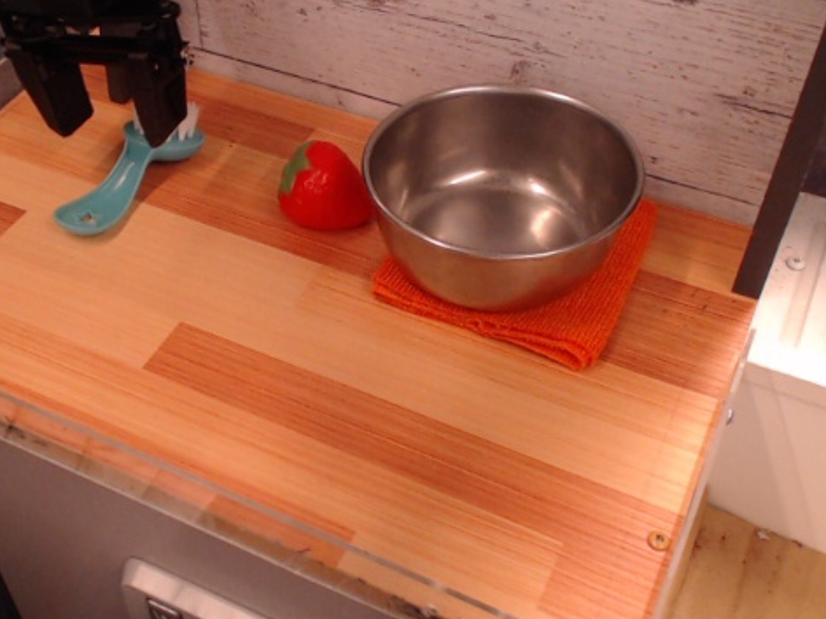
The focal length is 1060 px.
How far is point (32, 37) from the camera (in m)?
0.494
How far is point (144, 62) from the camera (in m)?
0.463
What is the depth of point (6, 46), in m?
0.491
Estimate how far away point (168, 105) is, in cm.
49.9
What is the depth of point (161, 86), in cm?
47.5
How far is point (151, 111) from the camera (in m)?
0.482
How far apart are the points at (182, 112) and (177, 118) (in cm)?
0.4
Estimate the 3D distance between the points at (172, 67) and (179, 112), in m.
0.039
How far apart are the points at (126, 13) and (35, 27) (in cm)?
6.0
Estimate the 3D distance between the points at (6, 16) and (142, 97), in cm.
8.0
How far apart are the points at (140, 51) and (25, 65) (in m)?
0.066
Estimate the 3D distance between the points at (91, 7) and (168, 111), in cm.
6.1
